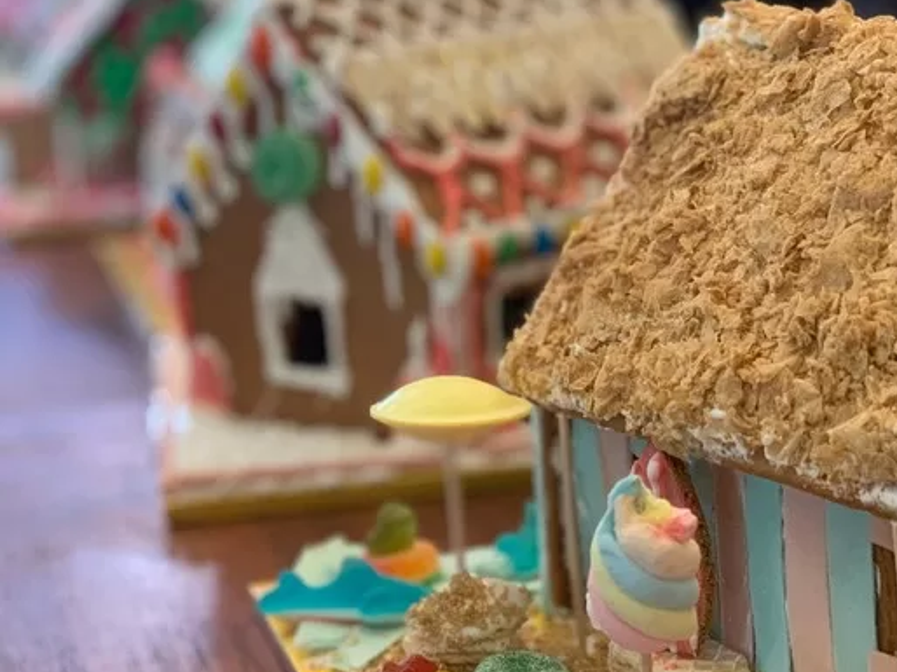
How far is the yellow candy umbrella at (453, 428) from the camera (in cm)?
36.8
